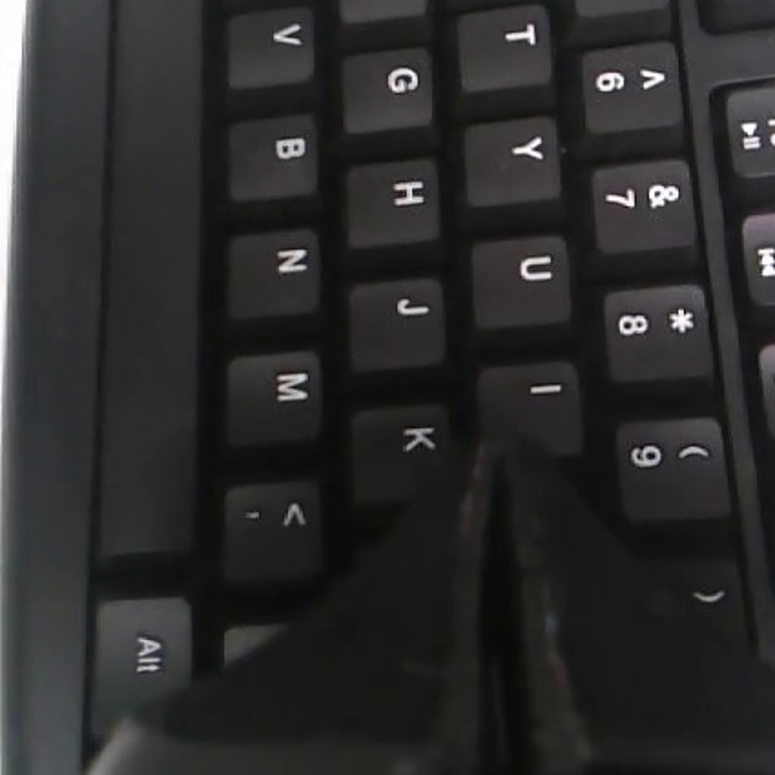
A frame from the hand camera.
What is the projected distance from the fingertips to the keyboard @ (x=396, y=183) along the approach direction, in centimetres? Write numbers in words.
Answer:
Four centimetres.
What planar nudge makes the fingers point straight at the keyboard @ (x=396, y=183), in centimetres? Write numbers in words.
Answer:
Left by one centimetre and up by four centimetres.
